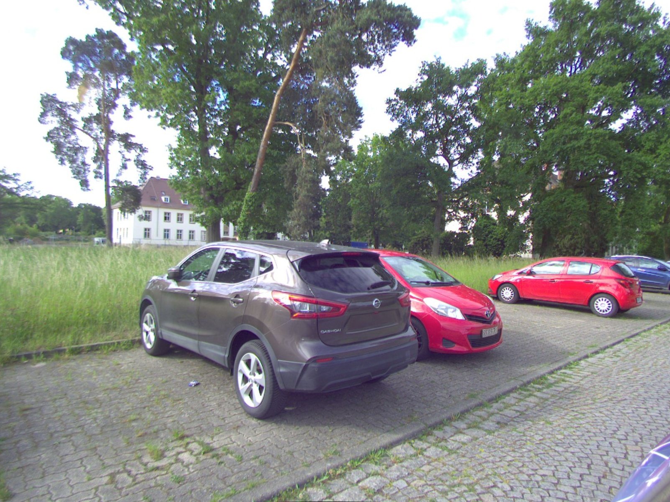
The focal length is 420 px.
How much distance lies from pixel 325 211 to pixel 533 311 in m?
49.1

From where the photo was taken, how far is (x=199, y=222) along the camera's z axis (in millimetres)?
30292

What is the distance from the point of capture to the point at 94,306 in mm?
6720

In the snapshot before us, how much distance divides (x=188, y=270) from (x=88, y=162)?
4382 centimetres

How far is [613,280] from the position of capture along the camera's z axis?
10.7 meters

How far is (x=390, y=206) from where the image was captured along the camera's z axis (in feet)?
115

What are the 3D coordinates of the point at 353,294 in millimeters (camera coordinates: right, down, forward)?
(181, 416, 4111)

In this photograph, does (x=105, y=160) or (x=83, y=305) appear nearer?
(x=83, y=305)

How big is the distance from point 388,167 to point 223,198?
13.9 meters

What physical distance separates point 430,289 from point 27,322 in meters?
5.83

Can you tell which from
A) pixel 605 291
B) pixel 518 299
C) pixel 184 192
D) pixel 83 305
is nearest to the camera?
pixel 83 305

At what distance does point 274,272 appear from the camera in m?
3.89

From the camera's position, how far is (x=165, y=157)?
30060 mm

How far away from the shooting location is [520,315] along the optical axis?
10.1 metres

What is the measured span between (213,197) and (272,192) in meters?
5.14

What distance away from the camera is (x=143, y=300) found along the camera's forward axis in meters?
5.94

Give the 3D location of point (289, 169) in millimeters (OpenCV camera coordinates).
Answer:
(-3057, -5247, 27650)

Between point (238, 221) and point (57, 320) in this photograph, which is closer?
point (57, 320)

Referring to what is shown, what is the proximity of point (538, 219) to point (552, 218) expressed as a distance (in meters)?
1.44

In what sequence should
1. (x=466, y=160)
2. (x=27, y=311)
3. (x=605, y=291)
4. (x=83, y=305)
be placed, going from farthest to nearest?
(x=466, y=160) > (x=605, y=291) > (x=83, y=305) > (x=27, y=311)

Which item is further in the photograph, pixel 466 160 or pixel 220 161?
pixel 466 160

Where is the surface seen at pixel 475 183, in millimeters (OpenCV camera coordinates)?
(12004, -5613, 35684)

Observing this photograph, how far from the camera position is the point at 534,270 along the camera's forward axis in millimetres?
12260
